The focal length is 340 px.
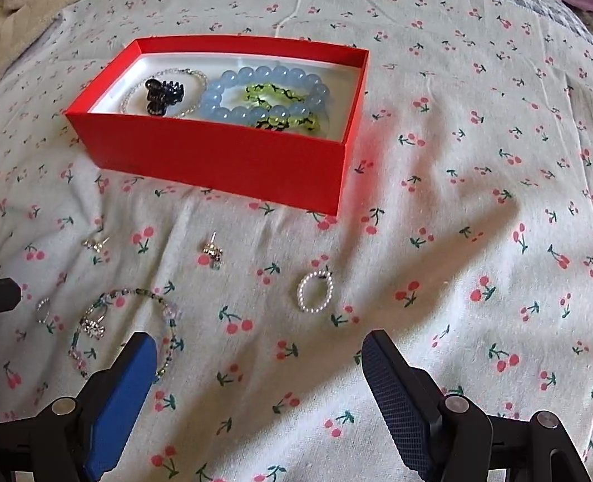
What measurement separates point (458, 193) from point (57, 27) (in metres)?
0.631

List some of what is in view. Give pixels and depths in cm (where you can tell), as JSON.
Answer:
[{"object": "green beaded bracelet", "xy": [173, 323]}, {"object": "pearl ring", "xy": [315, 293]}, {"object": "red box", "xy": [215, 151], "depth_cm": 17.2}]

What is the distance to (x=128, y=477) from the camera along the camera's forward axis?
0.123 m

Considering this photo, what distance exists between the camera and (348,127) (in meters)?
0.150

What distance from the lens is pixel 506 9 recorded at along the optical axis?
0.268 meters

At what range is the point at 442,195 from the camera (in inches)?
7.47

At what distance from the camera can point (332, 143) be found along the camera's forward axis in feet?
0.479

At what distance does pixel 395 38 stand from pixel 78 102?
0.855 feet

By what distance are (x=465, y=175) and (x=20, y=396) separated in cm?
30.9

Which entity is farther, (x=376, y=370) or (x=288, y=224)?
(x=288, y=224)

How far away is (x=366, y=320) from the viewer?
6.32 inches

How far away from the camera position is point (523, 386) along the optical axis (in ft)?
0.447

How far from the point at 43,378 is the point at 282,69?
9.40 inches

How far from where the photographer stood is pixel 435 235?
0.586ft

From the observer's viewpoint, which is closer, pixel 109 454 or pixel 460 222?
pixel 109 454

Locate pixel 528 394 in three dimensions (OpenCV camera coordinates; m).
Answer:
(0.122, 0.076, 0.134)

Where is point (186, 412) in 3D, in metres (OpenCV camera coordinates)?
(-0.051, 0.082, 0.143)

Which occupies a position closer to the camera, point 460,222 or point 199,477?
point 199,477
